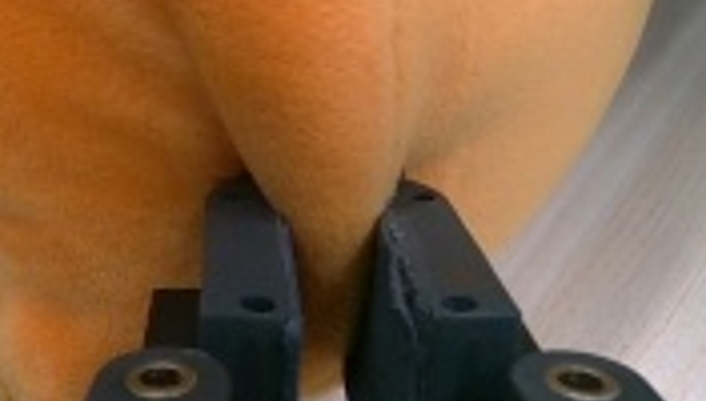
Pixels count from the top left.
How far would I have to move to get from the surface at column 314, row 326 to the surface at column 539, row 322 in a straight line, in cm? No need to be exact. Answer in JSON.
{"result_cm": 8}

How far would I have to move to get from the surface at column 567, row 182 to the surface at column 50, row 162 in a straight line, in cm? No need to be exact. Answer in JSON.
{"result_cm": 13}

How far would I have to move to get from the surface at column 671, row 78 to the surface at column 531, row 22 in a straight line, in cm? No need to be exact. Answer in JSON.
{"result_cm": 13}

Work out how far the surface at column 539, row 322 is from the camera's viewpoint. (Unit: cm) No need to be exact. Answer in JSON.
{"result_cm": 17}

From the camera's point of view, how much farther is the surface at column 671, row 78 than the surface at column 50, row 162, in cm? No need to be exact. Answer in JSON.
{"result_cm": 13}

